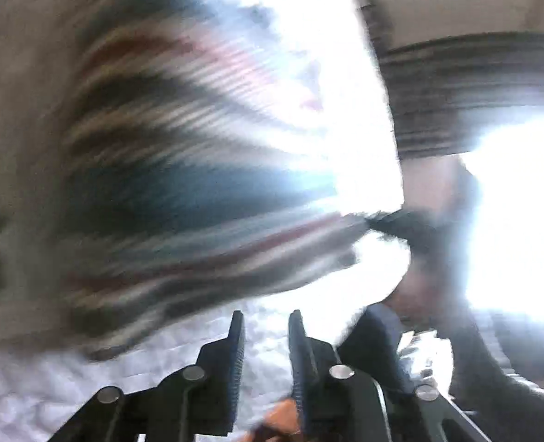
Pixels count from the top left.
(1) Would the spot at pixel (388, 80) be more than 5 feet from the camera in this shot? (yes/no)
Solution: Yes.
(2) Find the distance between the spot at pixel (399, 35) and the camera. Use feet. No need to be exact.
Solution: 6 feet.
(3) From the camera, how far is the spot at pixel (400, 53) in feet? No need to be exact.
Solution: 7 feet.
